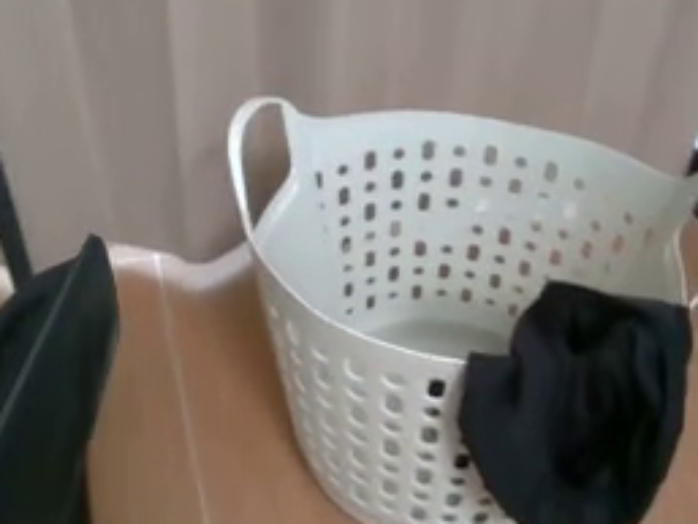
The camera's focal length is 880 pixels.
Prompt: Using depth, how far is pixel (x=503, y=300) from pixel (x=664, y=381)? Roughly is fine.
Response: approx 43 cm

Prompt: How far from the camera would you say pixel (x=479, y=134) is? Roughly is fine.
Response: Its depth is about 97 cm.

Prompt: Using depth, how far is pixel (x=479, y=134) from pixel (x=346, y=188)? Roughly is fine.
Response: Close to 16 cm.

